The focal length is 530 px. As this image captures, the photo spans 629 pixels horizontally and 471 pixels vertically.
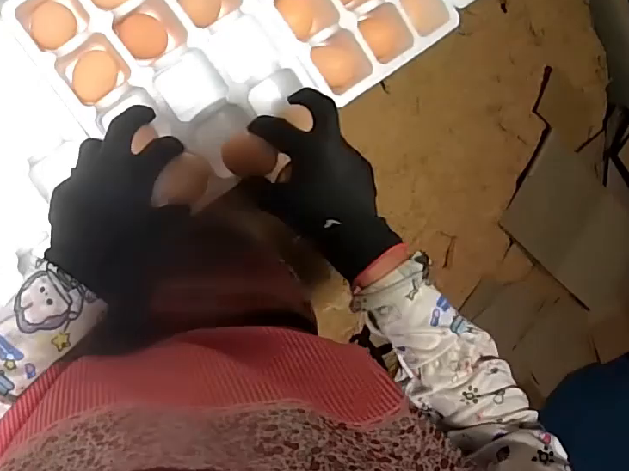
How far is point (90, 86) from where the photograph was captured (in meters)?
0.410

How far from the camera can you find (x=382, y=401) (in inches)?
11.11

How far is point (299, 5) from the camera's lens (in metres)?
0.479

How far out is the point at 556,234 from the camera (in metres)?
1.690

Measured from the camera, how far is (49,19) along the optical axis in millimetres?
391

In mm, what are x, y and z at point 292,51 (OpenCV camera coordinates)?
(-13, -160, 444)

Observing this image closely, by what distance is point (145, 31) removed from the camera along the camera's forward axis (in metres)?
0.444

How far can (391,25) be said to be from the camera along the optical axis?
524 mm

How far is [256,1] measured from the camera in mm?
427

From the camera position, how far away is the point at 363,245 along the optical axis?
39.1cm
